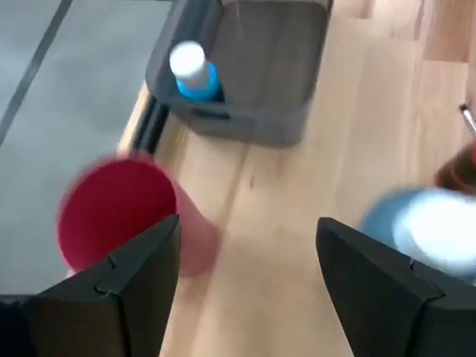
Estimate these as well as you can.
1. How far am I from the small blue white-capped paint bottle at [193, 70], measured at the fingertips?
Approximately 16.8 cm
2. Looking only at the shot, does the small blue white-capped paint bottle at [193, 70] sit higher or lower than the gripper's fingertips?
Higher
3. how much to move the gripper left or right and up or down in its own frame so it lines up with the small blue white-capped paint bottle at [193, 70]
Left by 3.1 cm; up by 5.1 cm
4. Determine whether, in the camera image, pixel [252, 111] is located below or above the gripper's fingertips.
Above
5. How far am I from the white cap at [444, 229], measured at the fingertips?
Approximately 6.9 cm
